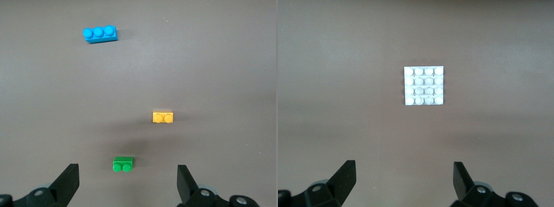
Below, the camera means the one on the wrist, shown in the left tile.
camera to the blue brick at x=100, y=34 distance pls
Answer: 0.481 meters
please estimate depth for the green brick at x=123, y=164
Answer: 0.543 meters
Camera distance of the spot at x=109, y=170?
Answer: 0.592 meters
